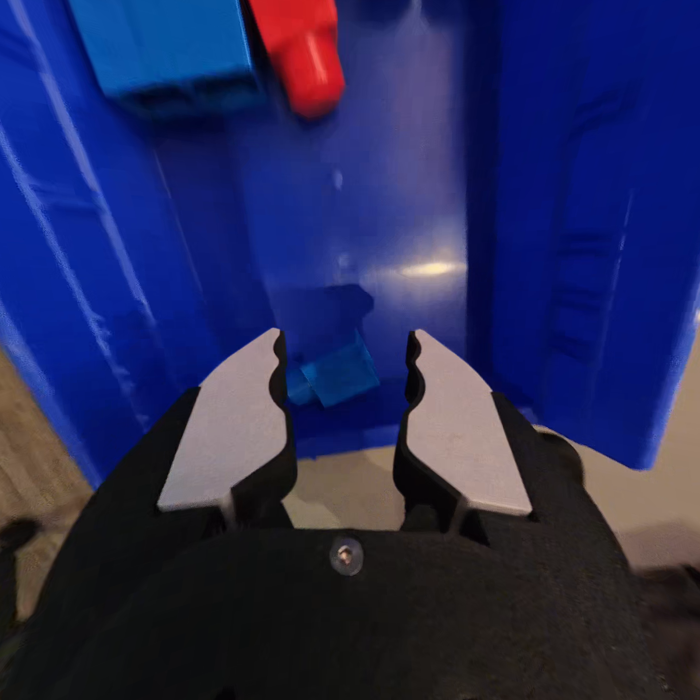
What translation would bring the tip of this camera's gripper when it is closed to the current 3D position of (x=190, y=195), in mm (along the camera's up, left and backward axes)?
(79, 89, -21)

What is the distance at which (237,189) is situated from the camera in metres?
0.165

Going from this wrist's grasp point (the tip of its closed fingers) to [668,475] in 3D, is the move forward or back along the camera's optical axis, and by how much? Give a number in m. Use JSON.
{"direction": "forward", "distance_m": 0.115}

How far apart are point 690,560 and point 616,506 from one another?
136mm

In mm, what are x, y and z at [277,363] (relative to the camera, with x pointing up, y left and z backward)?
(-5, 25, -102)

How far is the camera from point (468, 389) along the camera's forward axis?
0.304 ft

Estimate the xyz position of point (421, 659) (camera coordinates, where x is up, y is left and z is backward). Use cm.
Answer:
(-4.1, -1.0, -3.9)

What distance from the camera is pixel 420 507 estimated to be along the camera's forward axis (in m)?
0.060

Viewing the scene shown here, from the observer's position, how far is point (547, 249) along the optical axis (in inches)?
5.57

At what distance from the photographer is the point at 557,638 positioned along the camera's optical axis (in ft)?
0.136

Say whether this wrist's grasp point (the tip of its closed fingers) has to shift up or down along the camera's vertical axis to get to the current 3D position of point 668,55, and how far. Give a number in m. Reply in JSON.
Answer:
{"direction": "up", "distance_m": 0.079}

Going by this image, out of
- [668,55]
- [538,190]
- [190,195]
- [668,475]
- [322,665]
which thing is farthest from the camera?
[668,475]

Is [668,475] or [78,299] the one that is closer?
[78,299]

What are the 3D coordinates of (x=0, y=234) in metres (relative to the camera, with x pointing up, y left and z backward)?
(0.034, 0.104, -0.088)

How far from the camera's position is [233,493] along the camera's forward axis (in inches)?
2.45

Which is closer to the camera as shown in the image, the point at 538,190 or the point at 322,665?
the point at 322,665

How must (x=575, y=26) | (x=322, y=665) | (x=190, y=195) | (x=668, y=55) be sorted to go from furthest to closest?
(x=190, y=195), (x=575, y=26), (x=668, y=55), (x=322, y=665)

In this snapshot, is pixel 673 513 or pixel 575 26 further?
pixel 673 513

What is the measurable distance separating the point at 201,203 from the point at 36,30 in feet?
0.245

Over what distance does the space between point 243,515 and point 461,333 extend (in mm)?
176

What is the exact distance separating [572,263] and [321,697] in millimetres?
161

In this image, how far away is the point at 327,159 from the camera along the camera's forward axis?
0.161 m

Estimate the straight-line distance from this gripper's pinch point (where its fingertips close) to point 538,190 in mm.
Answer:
114

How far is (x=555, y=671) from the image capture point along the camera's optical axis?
0.127ft

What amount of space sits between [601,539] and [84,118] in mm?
210

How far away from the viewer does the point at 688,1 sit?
0.264 ft

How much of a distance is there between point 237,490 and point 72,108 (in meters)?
0.157
